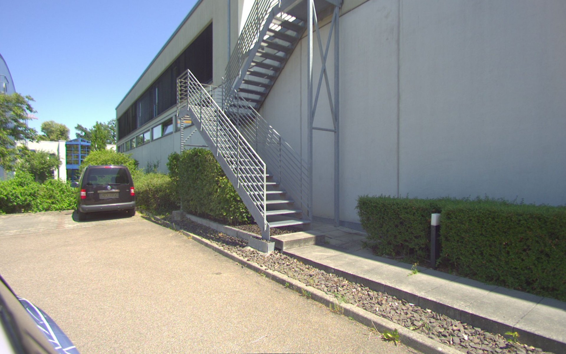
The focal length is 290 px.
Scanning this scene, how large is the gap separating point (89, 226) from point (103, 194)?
116cm

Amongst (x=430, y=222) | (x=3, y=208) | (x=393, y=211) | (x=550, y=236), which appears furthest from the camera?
(x=3, y=208)

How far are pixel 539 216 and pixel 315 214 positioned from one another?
4.83m

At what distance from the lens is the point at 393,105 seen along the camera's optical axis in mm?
5671

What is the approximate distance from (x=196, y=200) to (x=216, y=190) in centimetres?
126

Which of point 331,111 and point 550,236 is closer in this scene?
point 550,236

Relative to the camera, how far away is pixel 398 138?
561 cm

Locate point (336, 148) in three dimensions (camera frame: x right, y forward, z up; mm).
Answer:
(1301, 6660, 610)

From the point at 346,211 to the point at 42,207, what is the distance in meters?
12.7

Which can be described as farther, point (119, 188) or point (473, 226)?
point (119, 188)

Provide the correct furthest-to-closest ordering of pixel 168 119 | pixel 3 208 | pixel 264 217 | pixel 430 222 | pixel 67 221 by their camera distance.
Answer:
pixel 168 119 → pixel 3 208 → pixel 67 221 → pixel 264 217 → pixel 430 222

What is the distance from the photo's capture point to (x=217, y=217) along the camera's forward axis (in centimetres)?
695

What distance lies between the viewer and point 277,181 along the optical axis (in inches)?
262

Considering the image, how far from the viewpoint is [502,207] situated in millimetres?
3701

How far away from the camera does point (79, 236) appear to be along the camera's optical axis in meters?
7.57

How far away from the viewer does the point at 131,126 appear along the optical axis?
1123 inches

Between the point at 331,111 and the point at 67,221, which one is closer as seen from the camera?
the point at 331,111

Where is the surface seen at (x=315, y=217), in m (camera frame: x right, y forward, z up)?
(0.94, 7.55, -1.05)

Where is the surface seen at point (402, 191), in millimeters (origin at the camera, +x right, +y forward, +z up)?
(2341, 5565, -293)

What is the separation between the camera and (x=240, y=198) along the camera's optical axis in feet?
22.7

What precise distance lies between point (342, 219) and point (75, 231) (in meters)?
7.37

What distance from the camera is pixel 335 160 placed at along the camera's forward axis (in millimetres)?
6906

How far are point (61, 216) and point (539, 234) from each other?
1423 centimetres
